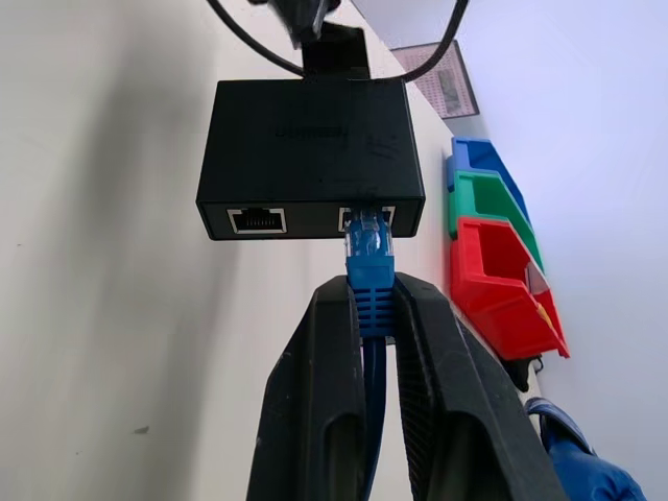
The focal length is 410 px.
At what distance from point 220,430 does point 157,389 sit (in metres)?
0.037

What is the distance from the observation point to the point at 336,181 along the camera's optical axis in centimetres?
11.9

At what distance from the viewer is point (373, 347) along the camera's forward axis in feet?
0.297

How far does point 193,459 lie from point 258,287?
0.326 feet

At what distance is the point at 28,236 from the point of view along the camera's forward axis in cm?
15.7

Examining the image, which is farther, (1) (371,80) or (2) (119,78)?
(2) (119,78)

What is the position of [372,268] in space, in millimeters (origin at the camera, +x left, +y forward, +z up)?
(-10, 96, -4)

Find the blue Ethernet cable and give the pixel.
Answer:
(370, 273)

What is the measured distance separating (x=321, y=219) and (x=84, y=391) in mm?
114

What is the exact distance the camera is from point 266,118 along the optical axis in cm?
13.2

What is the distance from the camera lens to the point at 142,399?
169 millimetres

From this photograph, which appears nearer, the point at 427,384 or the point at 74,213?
the point at 427,384

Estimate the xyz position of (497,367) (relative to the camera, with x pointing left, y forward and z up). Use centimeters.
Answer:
(-2.8, 6.8, -2.0)

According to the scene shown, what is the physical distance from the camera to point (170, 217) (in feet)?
0.706

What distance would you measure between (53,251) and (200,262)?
2.77 inches

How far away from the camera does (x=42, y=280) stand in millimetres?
156

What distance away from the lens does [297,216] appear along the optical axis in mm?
120

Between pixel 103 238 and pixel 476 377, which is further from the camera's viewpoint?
pixel 103 238
